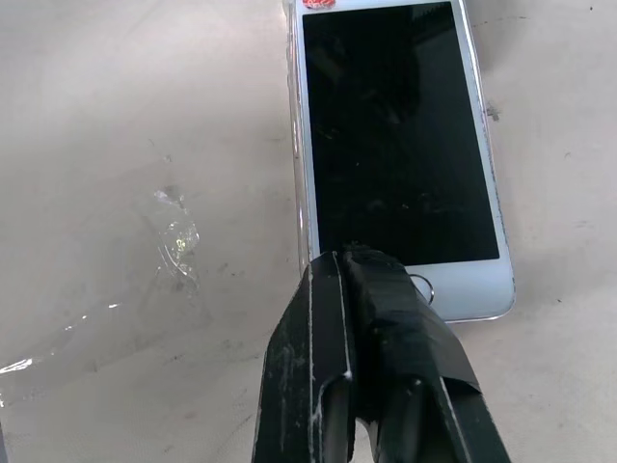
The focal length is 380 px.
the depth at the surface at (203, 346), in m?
0.105 m
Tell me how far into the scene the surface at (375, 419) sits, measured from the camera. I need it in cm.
6.3 cm
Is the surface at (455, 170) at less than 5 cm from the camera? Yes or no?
no
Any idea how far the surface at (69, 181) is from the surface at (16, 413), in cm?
6.8 cm
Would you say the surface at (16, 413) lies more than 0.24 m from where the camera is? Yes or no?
no
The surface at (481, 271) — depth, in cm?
10.1 cm
